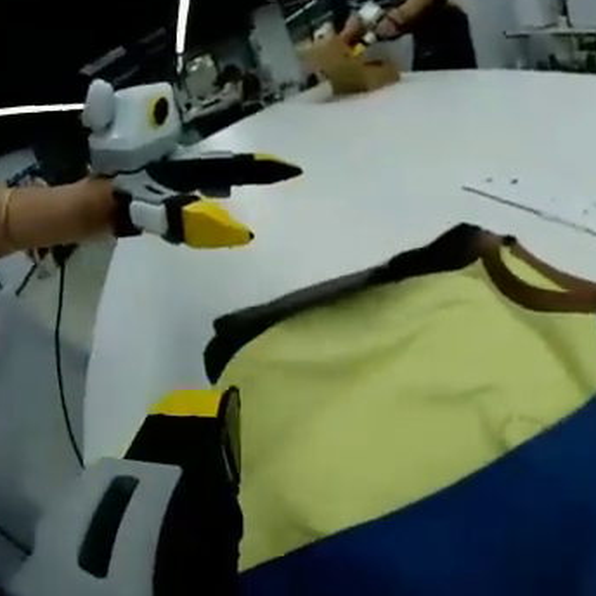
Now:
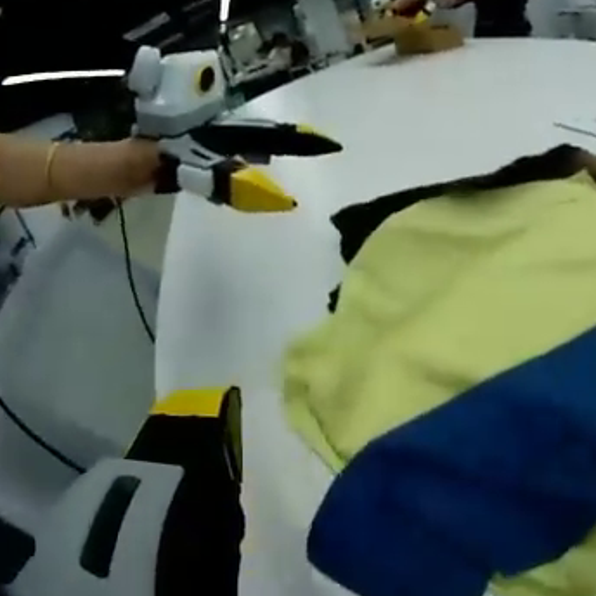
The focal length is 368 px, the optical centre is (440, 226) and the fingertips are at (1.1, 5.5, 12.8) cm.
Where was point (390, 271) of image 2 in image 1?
[265, 390]
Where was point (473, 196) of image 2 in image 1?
[347, 304]
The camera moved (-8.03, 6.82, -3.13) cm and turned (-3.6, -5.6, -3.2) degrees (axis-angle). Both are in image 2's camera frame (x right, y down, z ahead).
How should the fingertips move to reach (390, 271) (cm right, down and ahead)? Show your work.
Match in image 1: (265, 390)
Lens distortion: too large to triangulate
Estimated depth ≈ 25.4 cm
Right of the camera = (x - centre x) × depth / focal length = (390 - 440) × 25.4 / 368 = -3.5 cm
Down from the camera = (y - centre y) × depth / focal length = (271 - 226) × 25.4 / 368 = 3.1 cm
Offset = (right, down, depth) - fingertips = (-3.5, 3.1, 25.4) - (1.1, 5.5, 12.8) = (-4.6, -2.4, 12.6) cm
Would closing now pinch that exact spot? no
